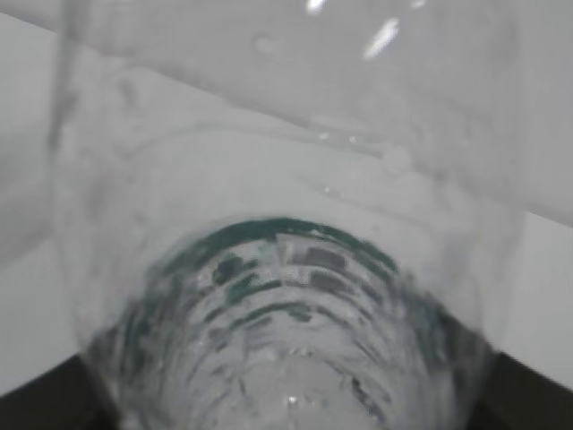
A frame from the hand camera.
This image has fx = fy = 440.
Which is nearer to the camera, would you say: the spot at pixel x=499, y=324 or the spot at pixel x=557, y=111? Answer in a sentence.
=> Between the spot at pixel x=499, y=324 and the spot at pixel x=557, y=111, the one closer to the camera is the spot at pixel x=499, y=324.
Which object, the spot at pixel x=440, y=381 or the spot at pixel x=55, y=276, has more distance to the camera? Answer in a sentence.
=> Of the spot at pixel x=440, y=381 and the spot at pixel x=55, y=276, the one farther from the camera is the spot at pixel x=55, y=276.
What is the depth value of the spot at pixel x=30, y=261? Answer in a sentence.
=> The spot at pixel x=30, y=261 has a depth from the camera of 319 millimeters.
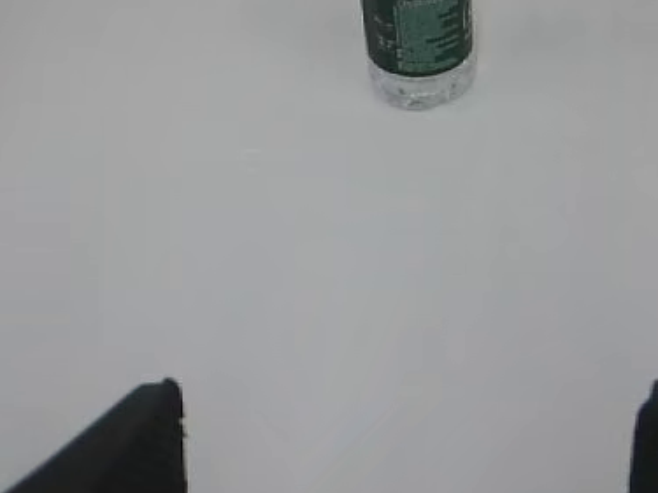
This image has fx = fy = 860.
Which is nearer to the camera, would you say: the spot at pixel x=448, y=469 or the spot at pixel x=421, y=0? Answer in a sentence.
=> Between the spot at pixel x=448, y=469 and the spot at pixel x=421, y=0, the one closer to the camera is the spot at pixel x=448, y=469.
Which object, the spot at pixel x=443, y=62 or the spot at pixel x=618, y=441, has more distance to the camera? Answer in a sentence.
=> Of the spot at pixel x=443, y=62 and the spot at pixel x=618, y=441, the one farther from the camera is the spot at pixel x=443, y=62.
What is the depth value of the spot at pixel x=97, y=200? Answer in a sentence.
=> The spot at pixel x=97, y=200 has a depth from the camera of 466 millimeters.
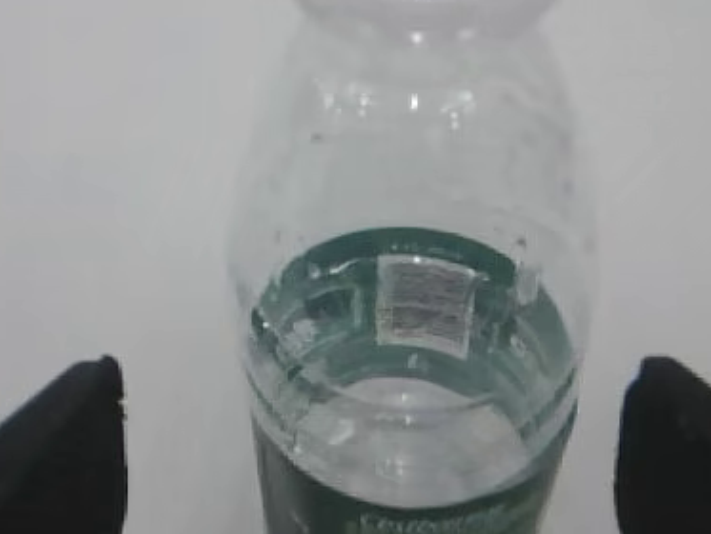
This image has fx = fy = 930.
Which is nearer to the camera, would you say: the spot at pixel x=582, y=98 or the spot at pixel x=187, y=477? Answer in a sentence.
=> Between the spot at pixel x=582, y=98 and the spot at pixel x=187, y=477, the one closer to the camera is the spot at pixel x=187, y=477.
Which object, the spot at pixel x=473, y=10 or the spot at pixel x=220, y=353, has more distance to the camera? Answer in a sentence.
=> Of the spot at pixel x=473, y=10 and the spot at pixel x=220, y=353, the one farther from the camera is the spot at pixel x=473, y=10.
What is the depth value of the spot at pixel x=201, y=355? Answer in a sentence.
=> The spot at pixel x=201, y=355 has a depth from the camera of 263 millimeters.
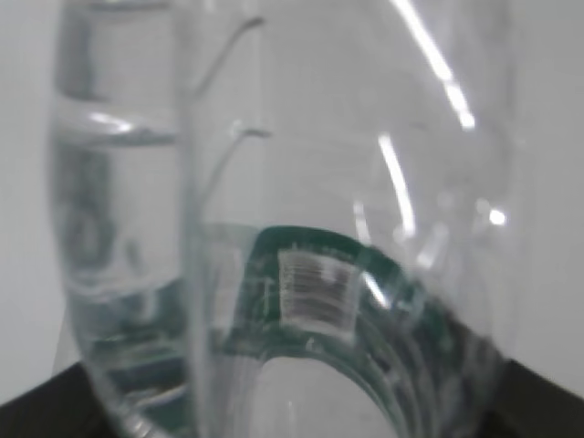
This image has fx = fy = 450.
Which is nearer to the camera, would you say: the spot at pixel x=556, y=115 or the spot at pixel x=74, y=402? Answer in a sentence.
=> Between the spot at pixel x=556, y=115 and the spot at pixel x=74, y=402, the one closer to the camera is the spot at pixel x=74, y=402.
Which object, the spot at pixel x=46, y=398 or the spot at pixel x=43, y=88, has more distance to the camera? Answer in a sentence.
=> Of the spot at pixel x=46, y=398 and the spot at pixel x=43, y=88, the one farther from the camera is the spot at pixel x=43, y=88.
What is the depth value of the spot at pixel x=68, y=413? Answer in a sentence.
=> The spot at pixel x=68, y=413 has a depth from the camera of 64 millimeters.
